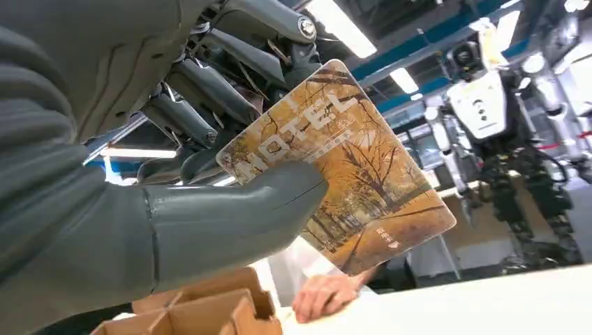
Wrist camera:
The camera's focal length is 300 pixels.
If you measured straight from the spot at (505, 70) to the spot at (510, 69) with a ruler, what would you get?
31mm

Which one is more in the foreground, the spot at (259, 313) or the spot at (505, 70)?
The spot at (259, 313)

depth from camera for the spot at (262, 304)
256mm

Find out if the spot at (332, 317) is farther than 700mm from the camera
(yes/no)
No

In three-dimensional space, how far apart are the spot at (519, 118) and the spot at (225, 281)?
1869mm

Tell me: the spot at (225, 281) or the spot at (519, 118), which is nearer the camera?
The spot at (225, 281)

